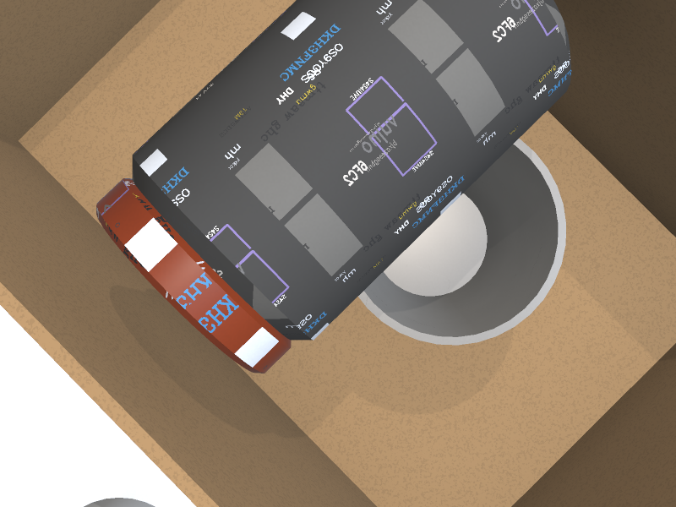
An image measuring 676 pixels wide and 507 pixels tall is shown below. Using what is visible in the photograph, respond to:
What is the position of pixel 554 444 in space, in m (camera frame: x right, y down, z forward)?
(0.103, 0.091, 0.379)

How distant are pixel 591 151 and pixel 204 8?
7.79 inches

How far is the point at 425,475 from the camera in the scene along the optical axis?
38.0 centimetres

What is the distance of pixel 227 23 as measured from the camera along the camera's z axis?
38.6cm

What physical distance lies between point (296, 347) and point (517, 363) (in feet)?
0.347

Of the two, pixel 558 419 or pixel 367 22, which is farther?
pixel 558 419

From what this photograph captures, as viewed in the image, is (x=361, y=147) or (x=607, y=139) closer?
(x=361, y=147)

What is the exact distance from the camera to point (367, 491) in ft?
1.246

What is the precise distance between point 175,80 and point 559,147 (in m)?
0.188

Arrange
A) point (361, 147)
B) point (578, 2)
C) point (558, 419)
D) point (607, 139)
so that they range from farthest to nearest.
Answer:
point (558, 419) → point (607, 139) → point (578, 2) → point (361, 147)

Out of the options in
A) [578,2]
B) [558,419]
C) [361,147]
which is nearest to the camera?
[361,147]

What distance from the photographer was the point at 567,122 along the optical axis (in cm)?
37.4

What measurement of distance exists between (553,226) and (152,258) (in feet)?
0.515

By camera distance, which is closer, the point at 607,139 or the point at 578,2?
the point at 578,2

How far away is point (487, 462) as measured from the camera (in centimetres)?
37.9

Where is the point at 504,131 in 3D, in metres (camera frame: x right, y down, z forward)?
(0.050, -0.037, 0.240)

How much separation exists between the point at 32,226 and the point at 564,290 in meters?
0.239

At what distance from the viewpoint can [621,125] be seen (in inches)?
12.93

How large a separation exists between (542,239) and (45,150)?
238 millimetres

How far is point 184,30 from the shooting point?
0.387 metres

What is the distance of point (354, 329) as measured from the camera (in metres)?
0.382

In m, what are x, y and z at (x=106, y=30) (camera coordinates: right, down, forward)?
(-0.107, -0.103, 0.368)

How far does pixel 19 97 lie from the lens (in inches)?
13.96
